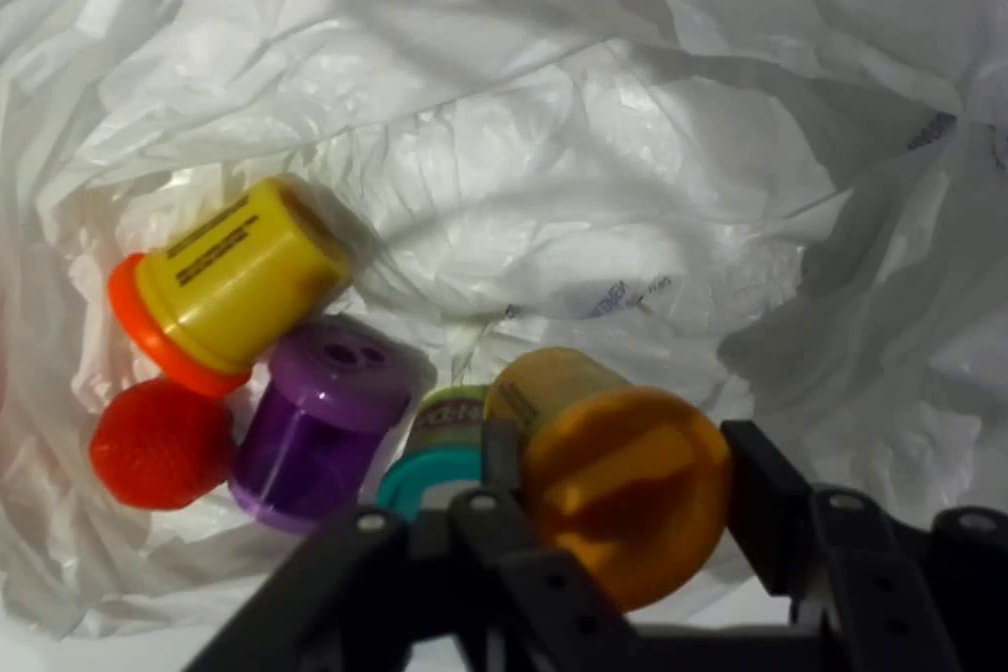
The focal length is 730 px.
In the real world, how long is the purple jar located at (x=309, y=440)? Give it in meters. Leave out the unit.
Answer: 0.071
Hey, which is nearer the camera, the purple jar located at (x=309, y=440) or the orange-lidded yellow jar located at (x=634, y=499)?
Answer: orange-lidded yellow jar
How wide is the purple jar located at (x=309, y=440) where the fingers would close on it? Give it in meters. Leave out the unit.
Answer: 0.042
